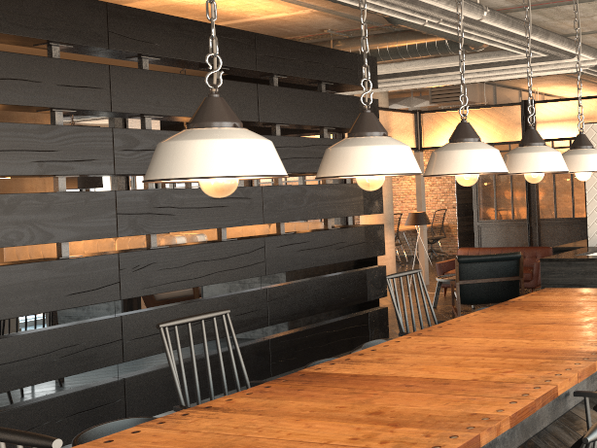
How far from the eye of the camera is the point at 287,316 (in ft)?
22.1

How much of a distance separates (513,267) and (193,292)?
368 cm

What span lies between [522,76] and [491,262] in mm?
2143

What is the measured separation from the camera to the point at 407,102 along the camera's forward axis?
13381 millimetres

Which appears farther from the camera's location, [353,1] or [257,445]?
[353,1]

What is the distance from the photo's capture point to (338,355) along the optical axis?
23.9 feet

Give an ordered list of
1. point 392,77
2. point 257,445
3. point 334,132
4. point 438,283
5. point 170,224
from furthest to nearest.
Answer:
point 438,283
point 392,77
point 334,132
point 170,224
point 257,445

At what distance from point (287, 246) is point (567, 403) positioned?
4.00m

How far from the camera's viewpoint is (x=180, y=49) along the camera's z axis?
6015mm

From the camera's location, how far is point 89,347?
552cm

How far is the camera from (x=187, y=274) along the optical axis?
6042 millimetres

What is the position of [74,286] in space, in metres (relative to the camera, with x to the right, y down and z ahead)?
(-1.21, 0.35, 5.45)

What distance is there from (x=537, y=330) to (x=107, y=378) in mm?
2896

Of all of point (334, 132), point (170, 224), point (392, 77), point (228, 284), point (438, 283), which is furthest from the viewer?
point (438, 283)

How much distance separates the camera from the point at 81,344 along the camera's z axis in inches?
216

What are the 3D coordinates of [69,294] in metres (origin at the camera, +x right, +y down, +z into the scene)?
(-1.23, 0.40, 5.43)

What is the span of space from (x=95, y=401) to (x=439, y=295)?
21.6 feet

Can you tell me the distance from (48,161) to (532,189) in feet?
25.4

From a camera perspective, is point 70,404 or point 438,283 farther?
point 438,283

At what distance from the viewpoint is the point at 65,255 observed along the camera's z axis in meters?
5.55

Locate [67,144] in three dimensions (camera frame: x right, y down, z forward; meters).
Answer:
(-1.25, -0.47, 5.42)

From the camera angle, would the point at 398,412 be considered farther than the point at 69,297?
No

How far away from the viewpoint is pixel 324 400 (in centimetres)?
297
